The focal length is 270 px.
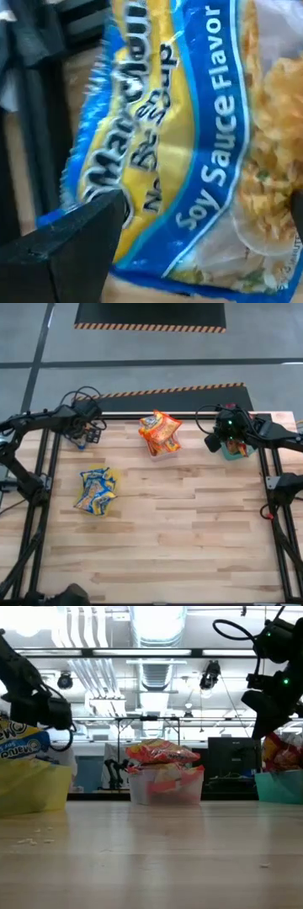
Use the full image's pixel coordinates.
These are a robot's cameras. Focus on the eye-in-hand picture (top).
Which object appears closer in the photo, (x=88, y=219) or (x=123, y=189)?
(x=88, y=219)

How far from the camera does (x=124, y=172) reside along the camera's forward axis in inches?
4.71

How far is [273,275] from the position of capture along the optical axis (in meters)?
0.110

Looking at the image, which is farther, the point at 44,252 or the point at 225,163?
the point at 225,163

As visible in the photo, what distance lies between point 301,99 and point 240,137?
24 millimetres

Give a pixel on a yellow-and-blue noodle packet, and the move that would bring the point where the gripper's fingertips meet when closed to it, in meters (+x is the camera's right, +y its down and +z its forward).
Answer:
[225, 126], offset (0.003, -0.029, -0.012)

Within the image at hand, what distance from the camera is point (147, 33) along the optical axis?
4.35 inches

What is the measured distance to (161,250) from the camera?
115mm

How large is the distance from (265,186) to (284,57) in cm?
4.6

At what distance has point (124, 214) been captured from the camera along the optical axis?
11.0cm

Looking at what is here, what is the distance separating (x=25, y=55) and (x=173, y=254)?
147 mm

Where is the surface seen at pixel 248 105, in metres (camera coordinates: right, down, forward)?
(0.034, -0.016, 0.091)

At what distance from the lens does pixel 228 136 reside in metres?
0.095

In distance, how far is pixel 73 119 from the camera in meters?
0.185

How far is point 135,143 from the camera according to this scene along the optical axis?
115 mm

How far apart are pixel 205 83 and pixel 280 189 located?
0.048 m

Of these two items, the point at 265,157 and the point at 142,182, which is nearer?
the point at 265,157

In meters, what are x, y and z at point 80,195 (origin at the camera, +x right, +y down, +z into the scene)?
(-0.033, 0.021, 0.133)
